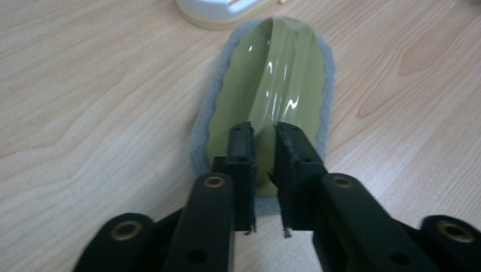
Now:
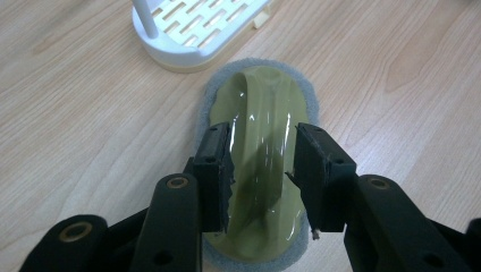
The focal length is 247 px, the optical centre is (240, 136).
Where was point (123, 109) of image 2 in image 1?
[145, 51]
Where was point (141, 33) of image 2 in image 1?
out of view
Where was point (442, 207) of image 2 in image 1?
[452, 188]
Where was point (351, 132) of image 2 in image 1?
[363, 104]
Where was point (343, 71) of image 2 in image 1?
[359, 51]
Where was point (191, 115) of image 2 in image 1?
[209, 65]
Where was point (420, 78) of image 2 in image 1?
[433, 68]
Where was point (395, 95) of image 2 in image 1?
[408, 79]
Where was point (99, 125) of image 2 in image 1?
[119, 61]
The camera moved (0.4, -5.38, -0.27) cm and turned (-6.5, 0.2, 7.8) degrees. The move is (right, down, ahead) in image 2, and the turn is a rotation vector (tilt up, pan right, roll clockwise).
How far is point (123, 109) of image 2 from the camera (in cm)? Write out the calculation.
In image 1: (145, 51)
Lens distortion: small
Without the rotation = (145, 51) rotated by (6.5, -0.2, -7.8) degrees = (127, 33)
Disparity in y = 33 - 109 = -76 px
Pixels from centre = 33 - 136 = -103 px
Depth = (focal length · move down - pixels from centre · move ahead) / disparity = (247 · (-5.38) - (-103) · (-0.27)) / (-76) = (-1328.86 - 27.81) / (-76) = -1356.67 / (-76) = 17.9 cm
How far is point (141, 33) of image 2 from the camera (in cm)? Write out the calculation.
In image 1: out of view, so can't triangulate
Depth ≈ 16.3 cm
